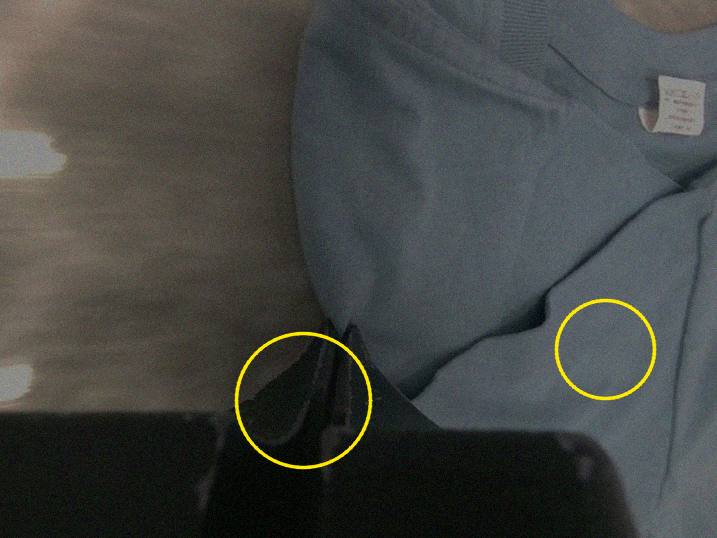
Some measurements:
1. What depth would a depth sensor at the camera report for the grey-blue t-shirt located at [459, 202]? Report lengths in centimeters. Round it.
Close to 16 cm.
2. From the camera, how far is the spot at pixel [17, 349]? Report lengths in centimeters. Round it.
Depth: 11 cm.
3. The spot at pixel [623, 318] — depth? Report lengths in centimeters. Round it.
The spot at pixel [623, 318] sits about 21 cm away.
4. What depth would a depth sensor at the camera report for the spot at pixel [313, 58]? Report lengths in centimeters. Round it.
Looks like 13 cm.
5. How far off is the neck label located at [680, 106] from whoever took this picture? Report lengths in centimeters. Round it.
Maybe 19 cm.
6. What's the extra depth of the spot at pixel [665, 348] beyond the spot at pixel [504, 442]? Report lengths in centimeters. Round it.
Around 20 cm deeper.
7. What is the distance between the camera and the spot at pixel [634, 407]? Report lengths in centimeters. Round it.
Somewhere near 23 cm.
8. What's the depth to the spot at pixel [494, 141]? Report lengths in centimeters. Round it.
Roughly 16 cm.
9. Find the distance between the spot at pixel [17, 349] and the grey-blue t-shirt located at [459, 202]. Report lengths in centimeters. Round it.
approx 13 cm
